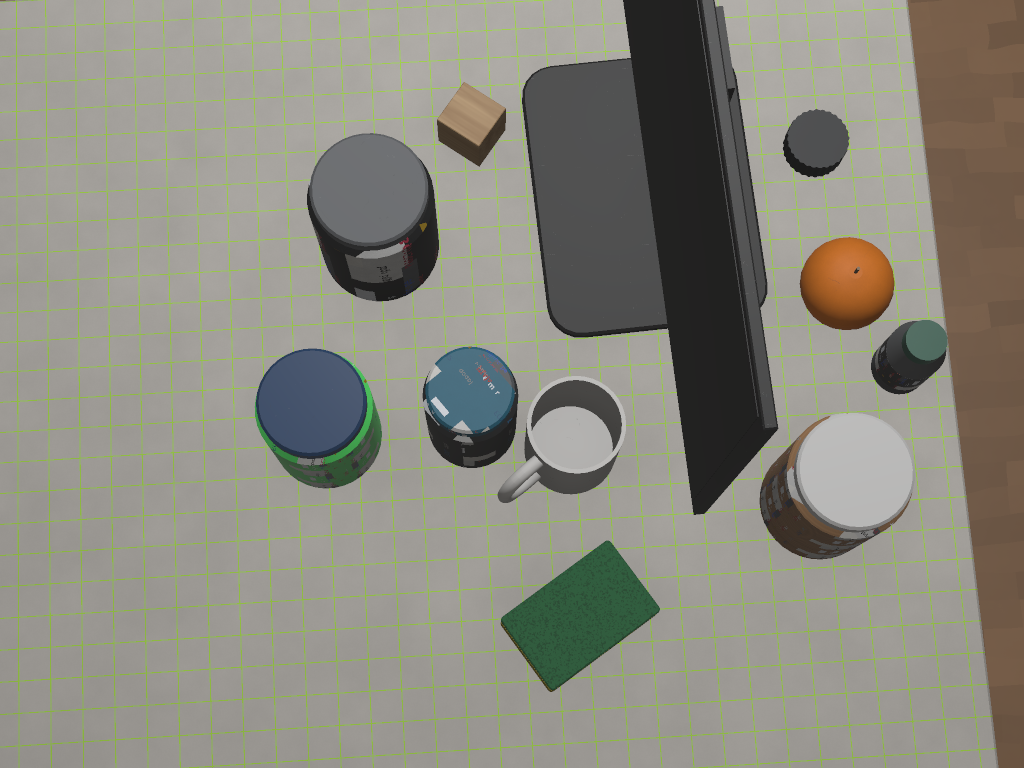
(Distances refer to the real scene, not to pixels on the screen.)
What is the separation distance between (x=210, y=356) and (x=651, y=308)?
33.8 centimetres

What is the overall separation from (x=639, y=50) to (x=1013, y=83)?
1109 millimetres

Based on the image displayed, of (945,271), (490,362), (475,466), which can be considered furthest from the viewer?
(945,271)

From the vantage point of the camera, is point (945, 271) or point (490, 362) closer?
point (490, 362)

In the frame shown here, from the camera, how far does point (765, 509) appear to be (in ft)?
4.214

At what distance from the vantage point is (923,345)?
1249 millimetres

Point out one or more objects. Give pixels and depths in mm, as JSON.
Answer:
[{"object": "jar", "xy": [374, 216], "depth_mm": 1208}, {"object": "mug", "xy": [569, 438], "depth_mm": 1317}]

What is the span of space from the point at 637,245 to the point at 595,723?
1.190ft

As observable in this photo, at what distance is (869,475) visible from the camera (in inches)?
45.95

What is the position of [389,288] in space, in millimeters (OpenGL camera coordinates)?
(-91, 71, -1304)

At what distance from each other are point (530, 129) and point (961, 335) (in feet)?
3.130

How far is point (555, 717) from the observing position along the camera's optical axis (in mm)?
1278

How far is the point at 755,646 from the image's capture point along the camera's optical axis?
4.233ft

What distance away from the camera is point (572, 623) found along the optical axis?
1.255 metres

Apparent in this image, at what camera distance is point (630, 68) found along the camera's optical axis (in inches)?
54.11

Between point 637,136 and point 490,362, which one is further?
point 637,136

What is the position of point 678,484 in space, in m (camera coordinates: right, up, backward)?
(0.125, -0.076, -1.315)

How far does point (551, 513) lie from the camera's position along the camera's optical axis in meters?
1.309
